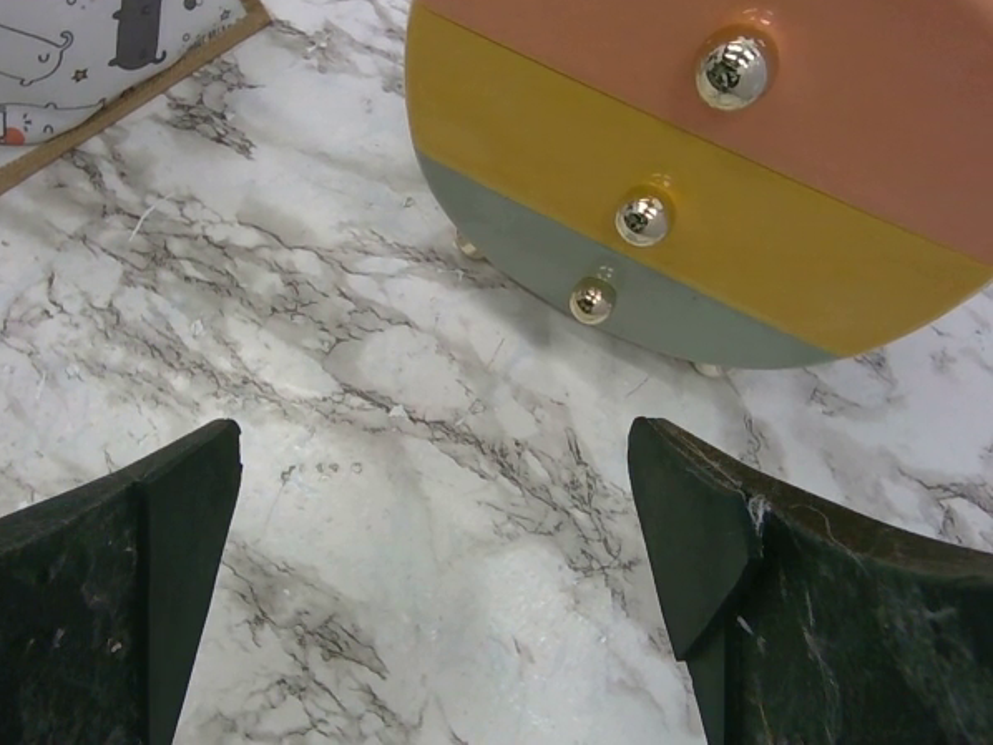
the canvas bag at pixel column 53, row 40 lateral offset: 21 centimetres to the left
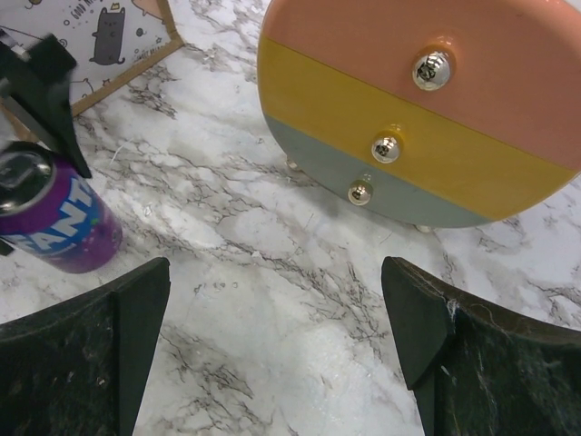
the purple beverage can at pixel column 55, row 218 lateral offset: 15 centimetres to the left
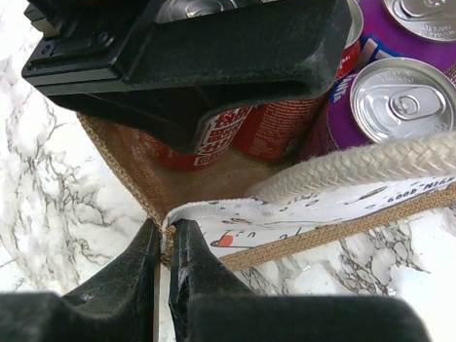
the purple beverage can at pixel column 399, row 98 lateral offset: 11 centimetres to the right
